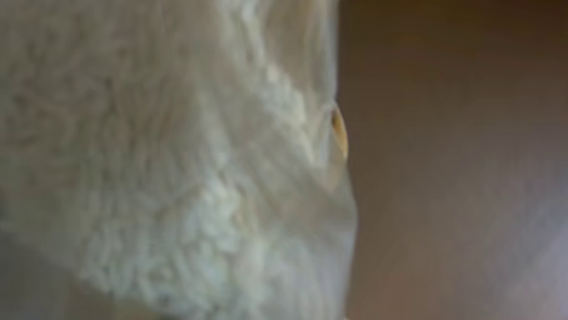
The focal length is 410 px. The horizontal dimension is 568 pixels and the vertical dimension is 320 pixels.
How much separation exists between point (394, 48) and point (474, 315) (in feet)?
0.651

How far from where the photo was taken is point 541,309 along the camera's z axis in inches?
11.96

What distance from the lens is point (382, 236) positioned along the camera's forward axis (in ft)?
1.018

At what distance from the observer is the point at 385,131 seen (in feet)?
1.010

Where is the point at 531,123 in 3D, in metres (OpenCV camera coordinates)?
(0.170, -0.026, 0.300)

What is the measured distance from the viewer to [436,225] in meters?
0.307

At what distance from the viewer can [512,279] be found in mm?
305

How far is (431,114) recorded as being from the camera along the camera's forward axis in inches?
12.01

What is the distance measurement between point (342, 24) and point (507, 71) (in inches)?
4.71

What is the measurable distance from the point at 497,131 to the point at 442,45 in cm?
7.2

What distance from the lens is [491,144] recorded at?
0.992 ft

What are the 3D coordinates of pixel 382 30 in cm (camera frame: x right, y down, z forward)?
(7.2, -9.6, 30.6)

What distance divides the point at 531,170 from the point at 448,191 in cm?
5.6

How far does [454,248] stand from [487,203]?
0.128 ft

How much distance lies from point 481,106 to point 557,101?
48mm

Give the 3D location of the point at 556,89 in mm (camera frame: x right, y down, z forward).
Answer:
(186, -49, 298)

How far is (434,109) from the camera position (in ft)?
0.999

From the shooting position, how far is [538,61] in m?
0.299
